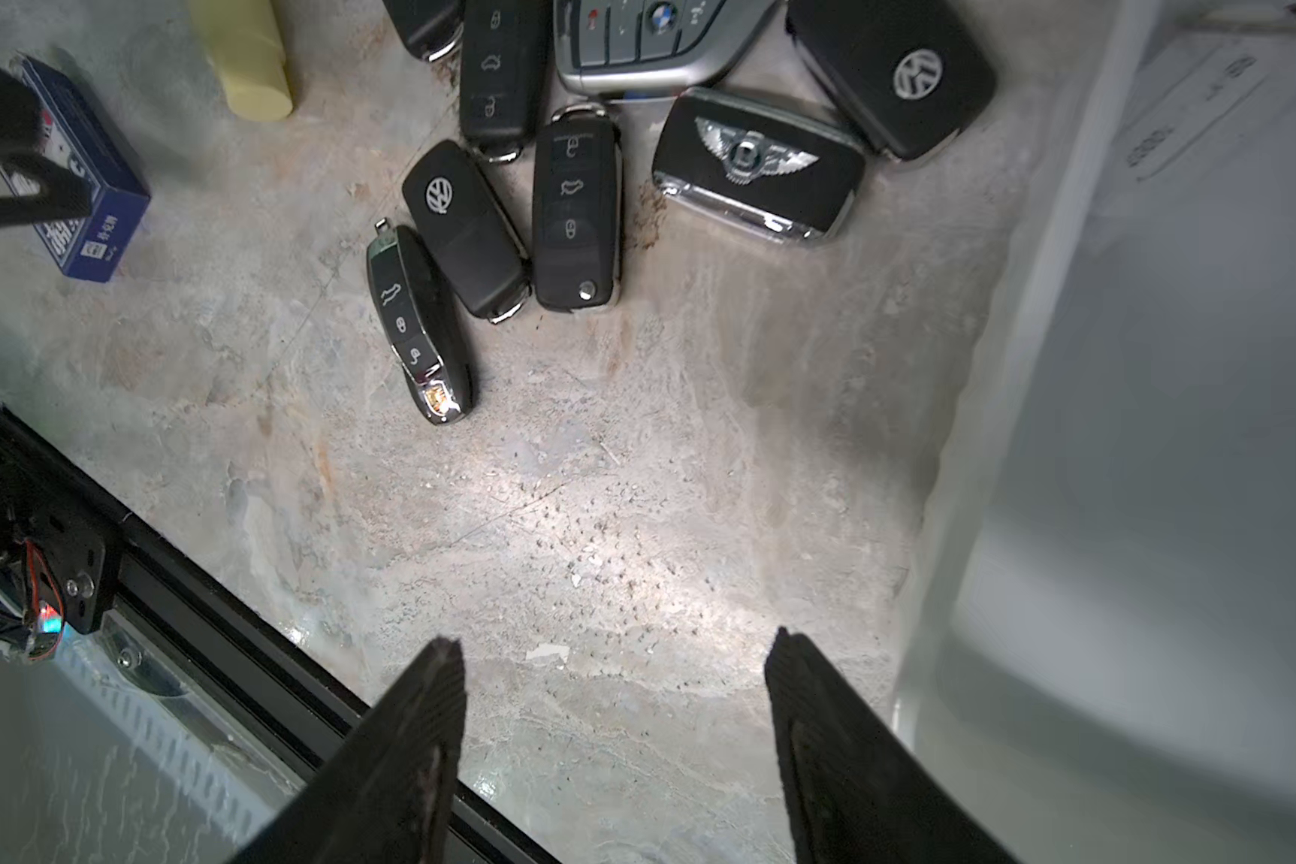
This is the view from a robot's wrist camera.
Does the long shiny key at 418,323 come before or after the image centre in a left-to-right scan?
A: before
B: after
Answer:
A
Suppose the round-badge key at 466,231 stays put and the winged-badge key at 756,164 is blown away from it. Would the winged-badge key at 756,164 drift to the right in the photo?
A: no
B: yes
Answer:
B
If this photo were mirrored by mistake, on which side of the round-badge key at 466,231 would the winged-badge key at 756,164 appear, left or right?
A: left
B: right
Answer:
A
